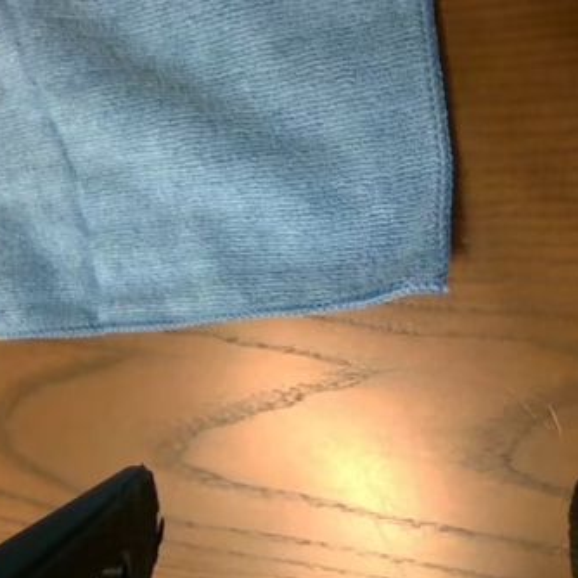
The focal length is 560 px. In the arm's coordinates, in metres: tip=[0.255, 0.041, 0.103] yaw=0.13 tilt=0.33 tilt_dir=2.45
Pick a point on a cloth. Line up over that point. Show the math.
Cloth: at (109, 165)
Where the gripper would land: (433, 347)
Gap right in the picture: about -0.131 m
Gap up in the picture: about 0.065 m
Picture right, in the arm's axes = (cos(yaw), sin(yaw)) = (cos(0.13), sin(0.13)) = (0.992, 0.130)
Picture up, in the arm's axes = (-sin(yaw), cos(yaw)) = (-0.130, 0.992)
Move = gap right * picture right + gap up * picture up = -0.131 * (0.992, 0.130) + 0.065 * (-0.130, 0.992) = (-0.138, 0.047) m
New position = tip + move = (0.255, 0.041) + (-0.138, 0.047) = (0.117, 0.088) m
Distance to move = sqrt((-0.138)^2 + 0.047^2) = 0.146 m
Lined up to begin with (within 0.02 m)? 0.146 >= 0.02, so no
